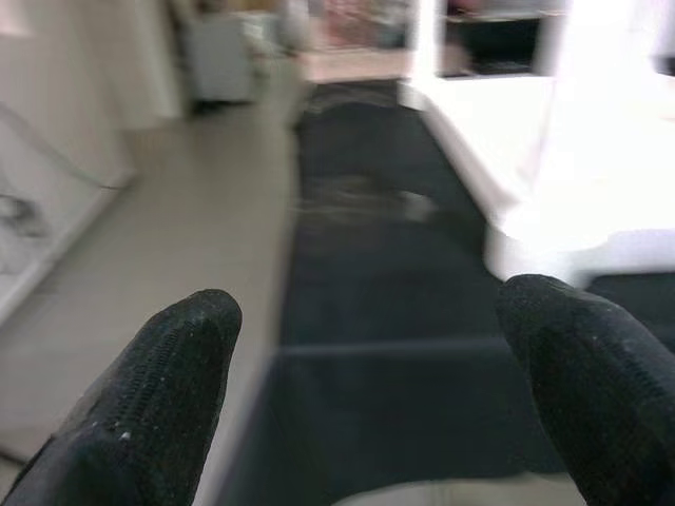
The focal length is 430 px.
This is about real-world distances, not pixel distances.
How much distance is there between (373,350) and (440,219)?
0.482 ft

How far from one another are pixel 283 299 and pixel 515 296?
0.21 metres

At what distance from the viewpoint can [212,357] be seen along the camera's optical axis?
0.08m

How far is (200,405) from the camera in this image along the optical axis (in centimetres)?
7.4

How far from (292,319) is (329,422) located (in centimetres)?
6.6

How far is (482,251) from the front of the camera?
12.20 inches

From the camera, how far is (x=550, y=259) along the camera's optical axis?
0.26m

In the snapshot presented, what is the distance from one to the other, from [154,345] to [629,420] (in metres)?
0.07

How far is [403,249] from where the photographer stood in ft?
1.06

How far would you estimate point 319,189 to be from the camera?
425 millimetres

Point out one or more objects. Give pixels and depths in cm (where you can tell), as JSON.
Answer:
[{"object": "white table", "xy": [527, 138]}, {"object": "black cover", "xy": [369, 274], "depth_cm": 30.3}]

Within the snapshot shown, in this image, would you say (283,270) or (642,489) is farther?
(283,270)

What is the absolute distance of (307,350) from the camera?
0.25m

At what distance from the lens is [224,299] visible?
96 millimetres

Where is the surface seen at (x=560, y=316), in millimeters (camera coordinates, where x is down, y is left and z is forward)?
(12, -40, 78)

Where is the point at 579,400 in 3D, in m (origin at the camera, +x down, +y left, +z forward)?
(0.025, -0.040, 0.070)

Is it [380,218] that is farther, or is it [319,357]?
[380,218]

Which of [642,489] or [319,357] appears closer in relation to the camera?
[642,489]
